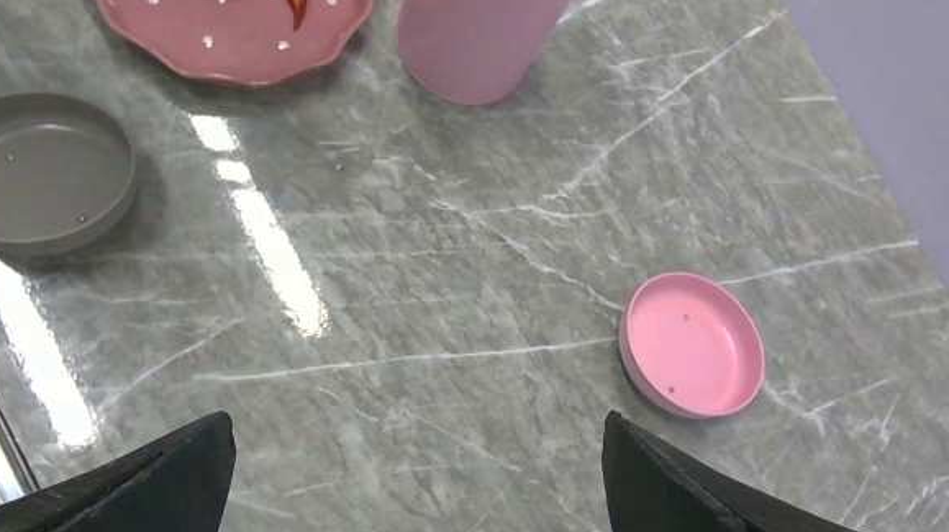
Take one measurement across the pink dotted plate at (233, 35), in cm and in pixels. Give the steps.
Real span ≈ 16.3 cm
Edge pixels: (108, 23), (361, 23)
Span in the image = 361 - 108 = 253 px
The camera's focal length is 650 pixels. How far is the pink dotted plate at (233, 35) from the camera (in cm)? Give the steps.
Depth = focal length · real span / span in the image = 650 · 16.3 / 253 = 41.9 cm
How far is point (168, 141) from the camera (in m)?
0.42
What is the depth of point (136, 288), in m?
0.41
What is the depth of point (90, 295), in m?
0.40
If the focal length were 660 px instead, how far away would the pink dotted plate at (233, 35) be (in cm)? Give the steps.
Depth = focal length · real span / span in the image = 660 · 16.3 / 253 = 42.5 cm
